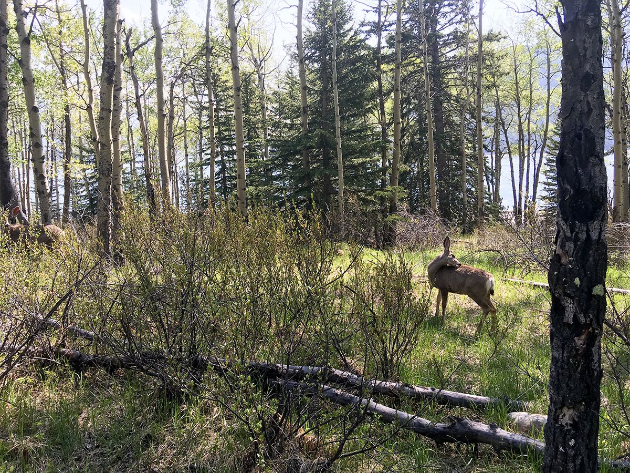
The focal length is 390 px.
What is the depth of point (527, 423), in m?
3.082
